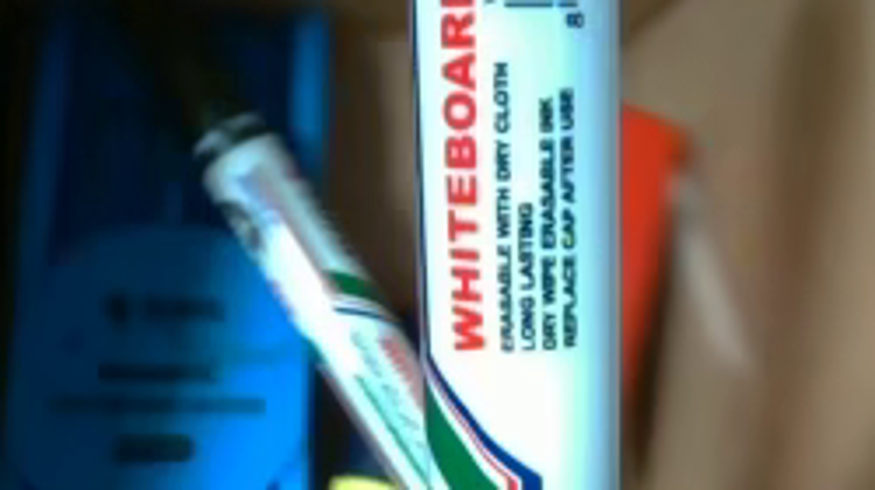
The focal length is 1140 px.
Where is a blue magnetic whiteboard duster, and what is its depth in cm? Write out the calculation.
Location: (152, 470)
Opposite edges: (8, 403), (304, 426)
Span in pixels = sqrt((304 - 8)^2 + (426 - 403)^2) = 297 px
Physical span: about 5.0 cm
Distance = focal length * physical span / span in pixels = 1140 * 5.0 / 297 = 19.2 cm
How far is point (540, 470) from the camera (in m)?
0.083
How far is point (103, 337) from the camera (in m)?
0.197
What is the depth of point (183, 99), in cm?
20.6
